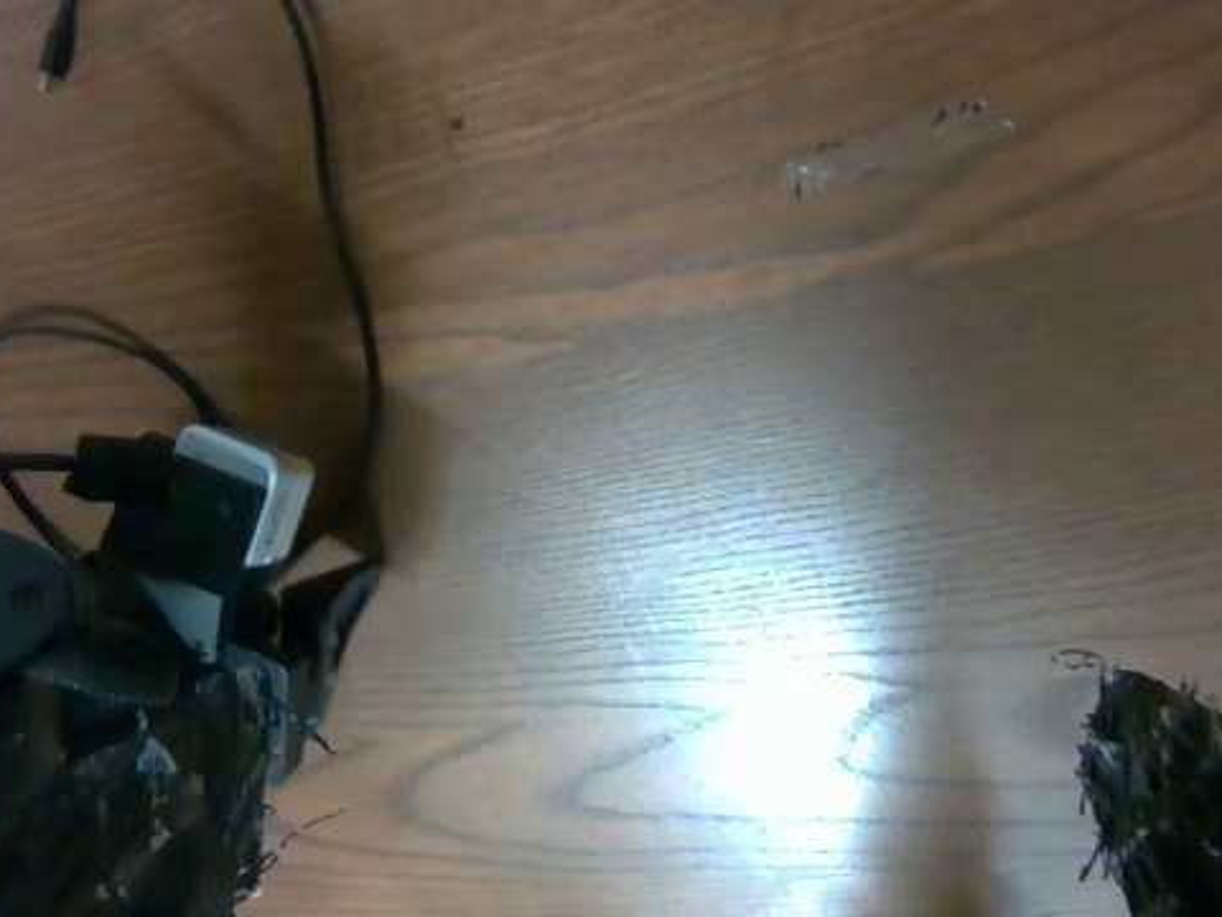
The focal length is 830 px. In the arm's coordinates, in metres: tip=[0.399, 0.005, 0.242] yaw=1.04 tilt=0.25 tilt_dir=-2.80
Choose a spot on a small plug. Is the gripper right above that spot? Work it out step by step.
Small plug: at (57, 42)
Spot straight below the gripper: (781, 378)
Error right in the image ≈ -0.310 m
Error up in the image ≈ 0.136 m
Image right, in the arm's axes = (cos(yaw), sin(yaw)) = (cos(1.04), sin(1.04)) = (0.506, 0.862)
Image up, in the arm's axes = (-sin(yaw), cos(yaw)) = (-0.862, 0.506)
Move = error right × image right + error up × image up = -0.310 × (0.506, 0.862) + 0.136 × (-0.862, 0.506) = (-0.274, -0.198) m
Target = tip + move = (0.399, 0.005) + (-0.274, -0.198) = (0.125, -0.193) m
Length of the move = √((-0.274)² + (-0.198)²) = 0.338 m
Lined up (within 0.02 m)? 0.338 ≥ 0.02, so no
